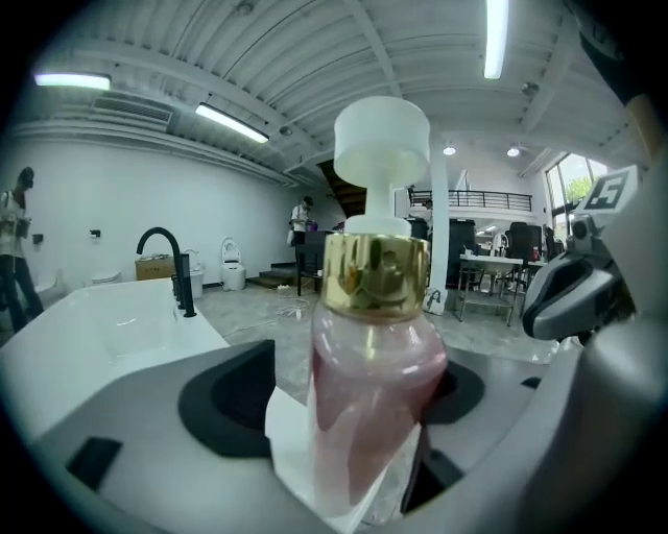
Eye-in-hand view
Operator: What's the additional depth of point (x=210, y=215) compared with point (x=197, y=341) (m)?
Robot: Approximately 2.13 m
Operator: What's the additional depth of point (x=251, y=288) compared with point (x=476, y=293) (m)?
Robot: Approximately 0.93 m
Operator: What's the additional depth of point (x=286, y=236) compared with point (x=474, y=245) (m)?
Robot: Approximately 2.29 m
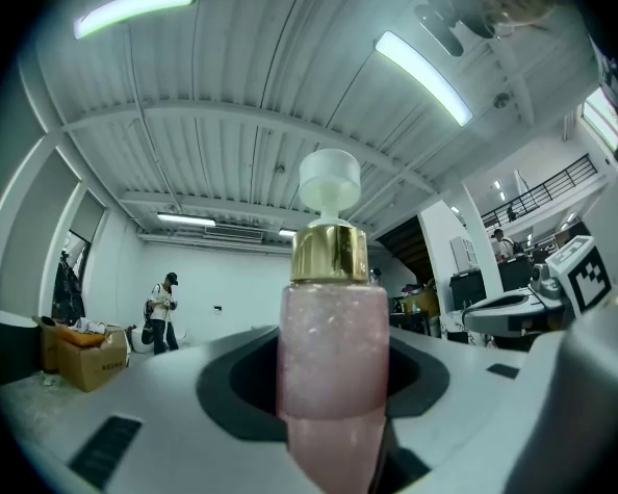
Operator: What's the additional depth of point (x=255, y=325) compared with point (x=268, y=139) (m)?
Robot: Approximately 1.72 m
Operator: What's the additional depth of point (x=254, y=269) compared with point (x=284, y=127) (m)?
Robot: Approximately 2.52 m
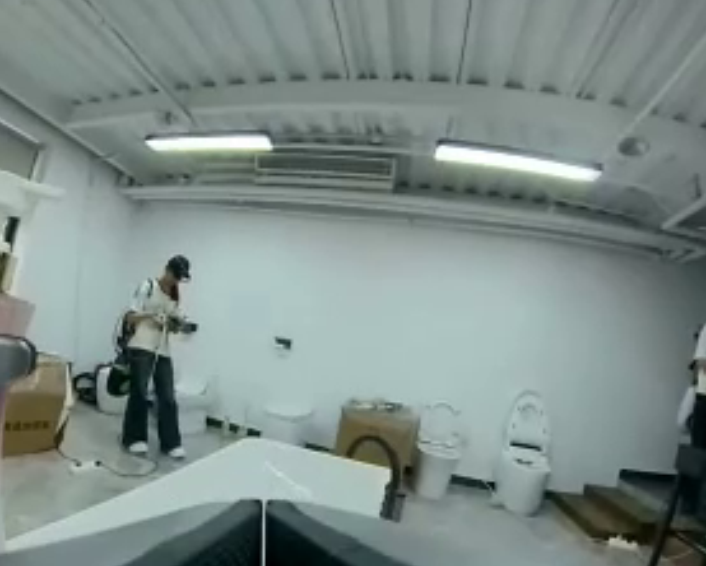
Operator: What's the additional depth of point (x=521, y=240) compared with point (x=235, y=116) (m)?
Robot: Approximately 0.73 m
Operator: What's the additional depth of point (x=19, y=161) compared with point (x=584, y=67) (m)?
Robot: Approximately 0.63 m
